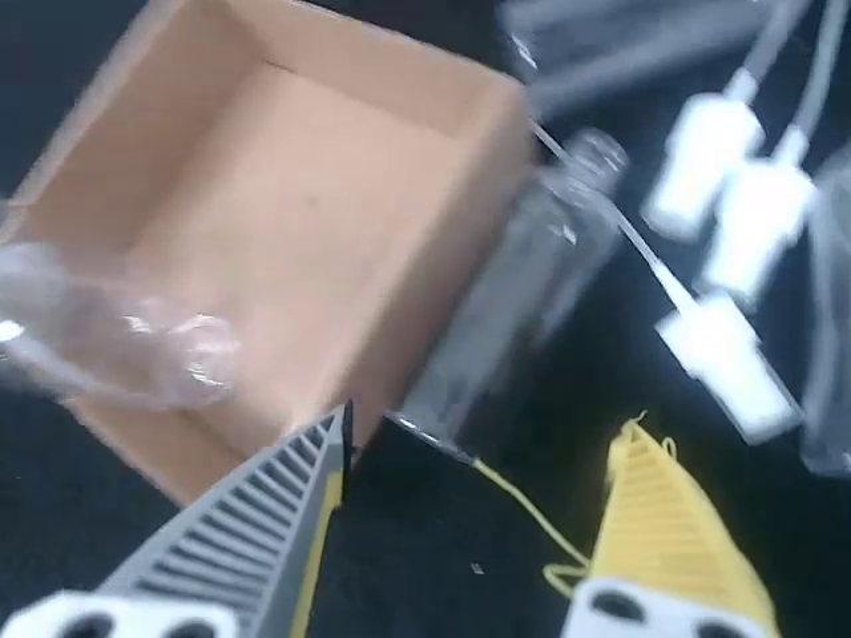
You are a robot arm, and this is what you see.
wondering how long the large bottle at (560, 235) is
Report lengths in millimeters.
124 mm
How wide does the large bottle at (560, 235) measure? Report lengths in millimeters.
35 mm
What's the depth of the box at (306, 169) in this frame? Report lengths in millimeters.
262 mm
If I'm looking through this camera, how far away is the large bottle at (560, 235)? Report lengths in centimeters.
21.7 cm
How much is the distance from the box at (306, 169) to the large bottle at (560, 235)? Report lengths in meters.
0.114 m
